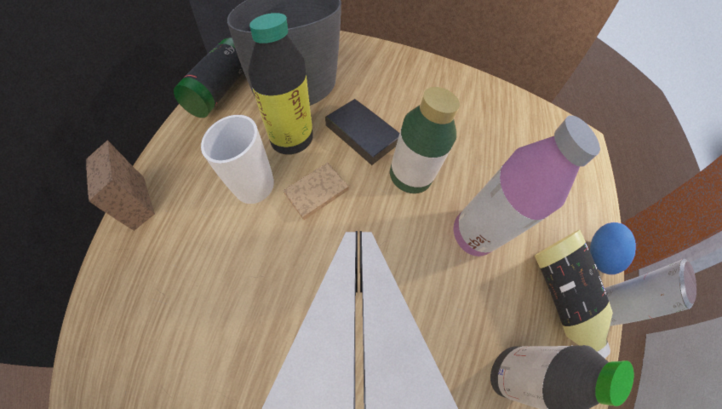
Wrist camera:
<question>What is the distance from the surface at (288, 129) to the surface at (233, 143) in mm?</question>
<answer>57</answer>
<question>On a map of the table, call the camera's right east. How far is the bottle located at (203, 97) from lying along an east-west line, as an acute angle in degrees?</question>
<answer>71</answer>
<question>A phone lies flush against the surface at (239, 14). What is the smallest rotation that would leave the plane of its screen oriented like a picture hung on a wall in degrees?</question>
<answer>1</answer>
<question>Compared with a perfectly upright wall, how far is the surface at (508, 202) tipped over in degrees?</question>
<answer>1</answer>
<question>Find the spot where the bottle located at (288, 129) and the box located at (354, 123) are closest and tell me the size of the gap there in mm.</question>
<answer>18</answer>
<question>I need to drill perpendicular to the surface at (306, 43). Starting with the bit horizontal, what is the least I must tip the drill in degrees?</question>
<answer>1</answer>
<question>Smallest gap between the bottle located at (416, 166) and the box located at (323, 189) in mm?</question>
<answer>49</answer>
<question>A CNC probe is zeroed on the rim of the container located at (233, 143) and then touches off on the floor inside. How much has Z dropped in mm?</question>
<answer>77</answer>
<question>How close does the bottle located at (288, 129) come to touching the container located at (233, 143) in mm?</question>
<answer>22</answer>
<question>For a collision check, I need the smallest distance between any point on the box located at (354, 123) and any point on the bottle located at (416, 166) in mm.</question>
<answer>12</answer>
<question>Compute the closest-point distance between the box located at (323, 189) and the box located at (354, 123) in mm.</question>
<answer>37</answer>
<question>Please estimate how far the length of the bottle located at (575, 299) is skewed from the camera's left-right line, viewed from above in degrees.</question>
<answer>70</answer>
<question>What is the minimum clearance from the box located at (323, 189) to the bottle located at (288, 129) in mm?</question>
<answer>36</answer>
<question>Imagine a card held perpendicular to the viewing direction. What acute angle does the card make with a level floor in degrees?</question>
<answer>25</answer>
